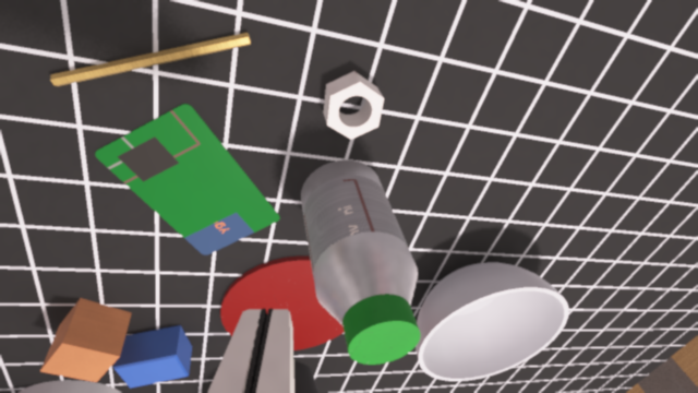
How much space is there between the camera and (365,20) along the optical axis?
7.11 inches

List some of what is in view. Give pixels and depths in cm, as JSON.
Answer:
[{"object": "nut", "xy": [359, 118], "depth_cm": 20.3}, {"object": "bottle", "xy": [360, 261], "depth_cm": 16.9}, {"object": "cube", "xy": [87, 341], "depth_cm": 23.6}, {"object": "block", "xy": [154, 357], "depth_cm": 26.4}, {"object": "bowl", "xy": [488, 322], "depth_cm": 33.5}, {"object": "coaster", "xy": [281, 293], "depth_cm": 27.7}]

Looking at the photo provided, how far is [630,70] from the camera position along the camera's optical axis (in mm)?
224

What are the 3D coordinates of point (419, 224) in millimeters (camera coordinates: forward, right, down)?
(267, 47, 18)

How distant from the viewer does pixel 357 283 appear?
0.546ft

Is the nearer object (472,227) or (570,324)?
(472,227)

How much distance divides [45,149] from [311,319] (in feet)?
0.645

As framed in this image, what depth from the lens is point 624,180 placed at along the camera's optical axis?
28.0 centimetres

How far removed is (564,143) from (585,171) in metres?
0.034

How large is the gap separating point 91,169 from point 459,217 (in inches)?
8.49

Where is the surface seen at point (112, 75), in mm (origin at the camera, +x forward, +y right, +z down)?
(175, -102, -52)

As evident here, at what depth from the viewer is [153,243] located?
0.771 feet

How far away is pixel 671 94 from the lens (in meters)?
0.240

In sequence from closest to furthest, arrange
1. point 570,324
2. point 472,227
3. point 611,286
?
point 472,227
point 611,286
point 570,324

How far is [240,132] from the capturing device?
0.664 feet

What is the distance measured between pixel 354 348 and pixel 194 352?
19.6cm

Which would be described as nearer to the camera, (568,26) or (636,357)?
(568,26)

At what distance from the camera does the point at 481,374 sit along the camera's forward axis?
12.54 inches
